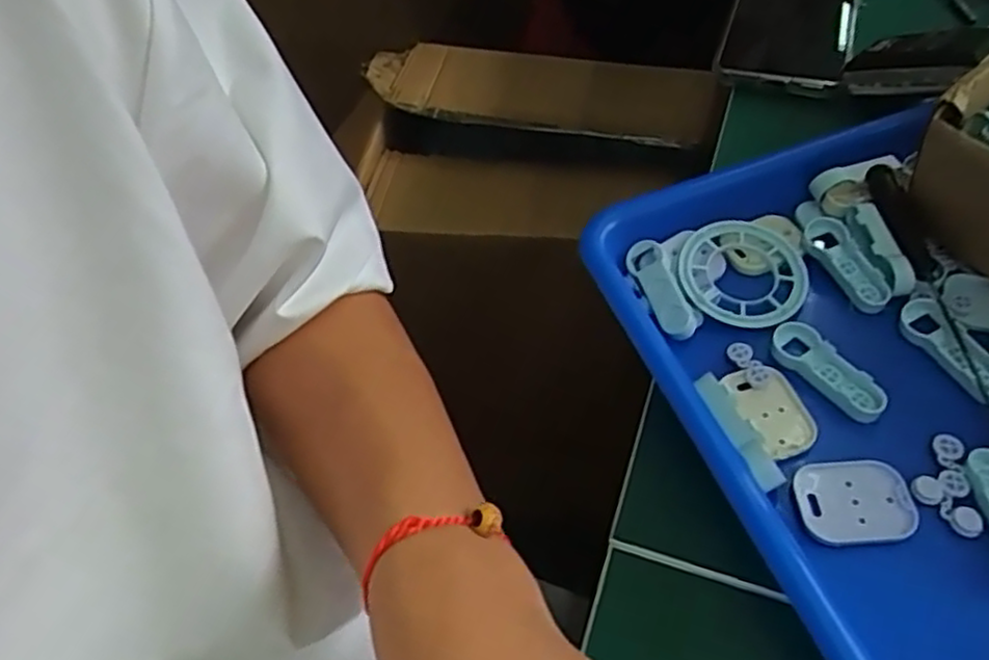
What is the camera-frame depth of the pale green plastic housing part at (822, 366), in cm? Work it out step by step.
Edges: (775, 328), (879, 416)
True size across the view ≈ 5.6 cm
Apparent size = √((879 − 775)² + (416 − 328)²) = 136 px
Focal length ≈ 740 px
Distance from the camera = focal length × true size / apparent size = 740 × 5.6 / 136 = 30.5 cm
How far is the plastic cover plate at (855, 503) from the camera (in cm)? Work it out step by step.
Edges: (796, 503), (915, 503)
True size across the view ≈ 4.3 cm
Apparent size = 915 − 796 = 119 px
Distance from the camera = focal length × true size / apparent size = 740 × 4.3 / 119 = 26.7 cm
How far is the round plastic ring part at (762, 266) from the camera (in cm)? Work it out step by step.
Edges: (677, 274), (808, 274)
True size across the view ≈ 6.0 cm
Apparent size = 808 − 677 = 131 px
Distance from the camera = focal length × true size / apparent size = 740 × 6.0 / 131 = 33.9 cm
